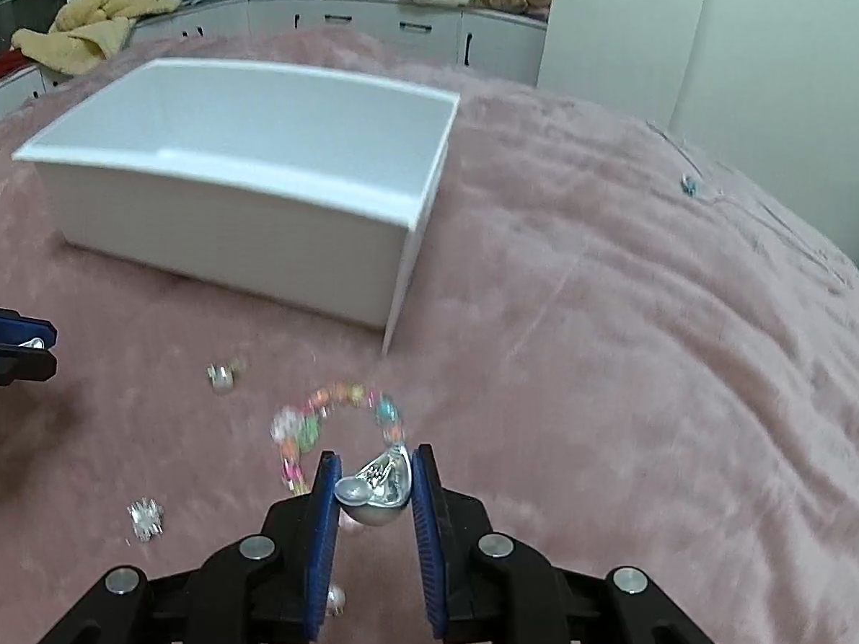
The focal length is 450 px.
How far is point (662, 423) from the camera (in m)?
0.219
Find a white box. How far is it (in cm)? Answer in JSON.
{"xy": [159, 190], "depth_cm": 22.0}
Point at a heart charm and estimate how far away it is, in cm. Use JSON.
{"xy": [371, 495], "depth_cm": 10.7}
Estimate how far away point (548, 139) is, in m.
0.443
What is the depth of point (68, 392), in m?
0.223
